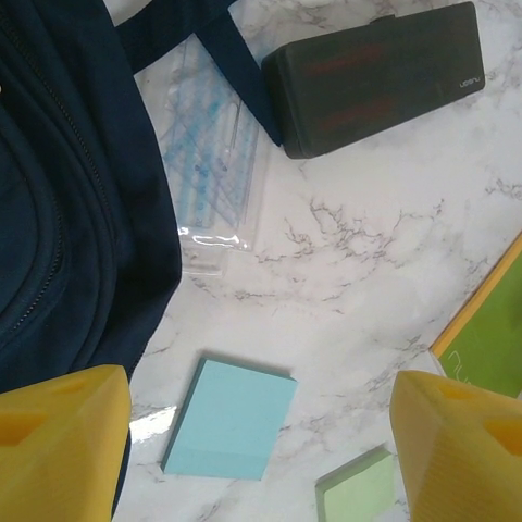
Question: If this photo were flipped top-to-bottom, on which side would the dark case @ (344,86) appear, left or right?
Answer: right

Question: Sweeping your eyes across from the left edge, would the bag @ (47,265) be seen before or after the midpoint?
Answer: before

